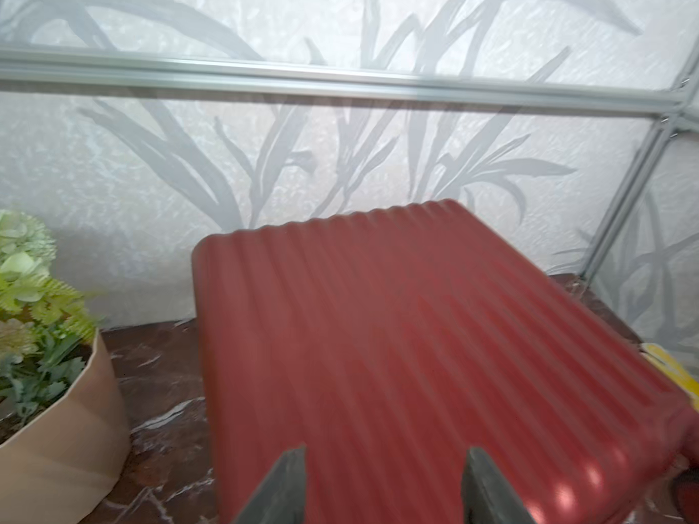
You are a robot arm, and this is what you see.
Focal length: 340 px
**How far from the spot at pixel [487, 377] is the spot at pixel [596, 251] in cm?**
Estimated: 72.6 cm.

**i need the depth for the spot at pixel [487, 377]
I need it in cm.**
The depth is 27.7 cm.

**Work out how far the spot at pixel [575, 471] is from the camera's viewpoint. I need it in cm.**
Roughly 22.1 cm from the viewpoint.

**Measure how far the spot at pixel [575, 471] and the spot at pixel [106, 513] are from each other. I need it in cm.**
49.8 cm

